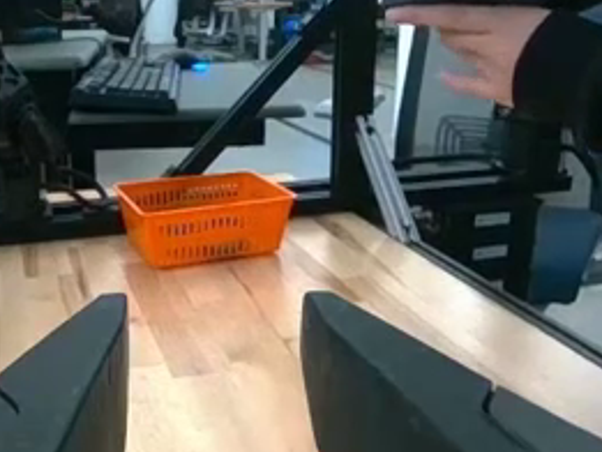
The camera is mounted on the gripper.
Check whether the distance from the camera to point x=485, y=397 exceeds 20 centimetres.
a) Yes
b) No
b)
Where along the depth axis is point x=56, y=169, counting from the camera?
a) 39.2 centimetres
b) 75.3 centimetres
b)
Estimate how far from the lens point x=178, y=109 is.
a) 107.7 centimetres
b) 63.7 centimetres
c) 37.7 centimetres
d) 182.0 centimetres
a)
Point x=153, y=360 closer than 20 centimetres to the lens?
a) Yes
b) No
b)
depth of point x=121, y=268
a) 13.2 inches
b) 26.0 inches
b)
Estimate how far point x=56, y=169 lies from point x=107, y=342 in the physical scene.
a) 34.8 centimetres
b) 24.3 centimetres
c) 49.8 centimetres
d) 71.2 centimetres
d)
